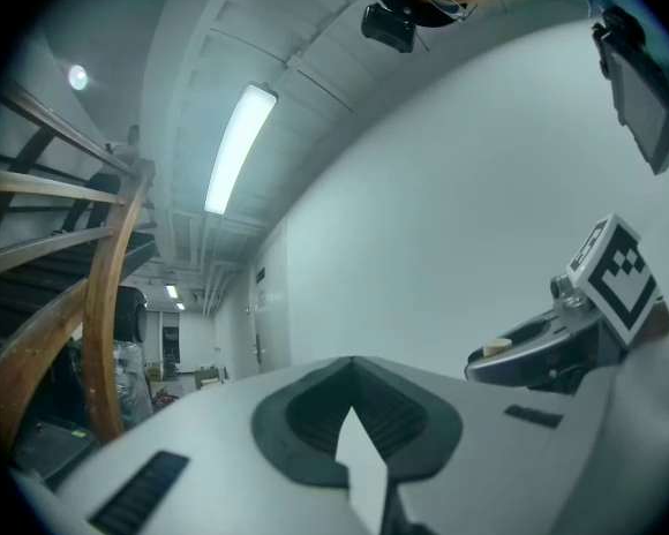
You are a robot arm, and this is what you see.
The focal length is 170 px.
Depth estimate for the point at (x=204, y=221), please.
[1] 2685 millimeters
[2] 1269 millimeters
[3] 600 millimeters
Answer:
2
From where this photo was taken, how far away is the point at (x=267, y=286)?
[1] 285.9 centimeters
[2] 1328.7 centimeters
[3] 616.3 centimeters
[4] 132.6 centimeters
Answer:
4
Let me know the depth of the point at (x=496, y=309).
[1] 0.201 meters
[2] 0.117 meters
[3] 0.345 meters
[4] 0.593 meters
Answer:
3
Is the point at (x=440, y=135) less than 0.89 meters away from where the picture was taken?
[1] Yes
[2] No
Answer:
1
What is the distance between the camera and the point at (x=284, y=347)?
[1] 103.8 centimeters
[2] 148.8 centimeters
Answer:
1
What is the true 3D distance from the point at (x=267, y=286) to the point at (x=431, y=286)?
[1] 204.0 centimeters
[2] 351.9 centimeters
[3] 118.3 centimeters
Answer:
3
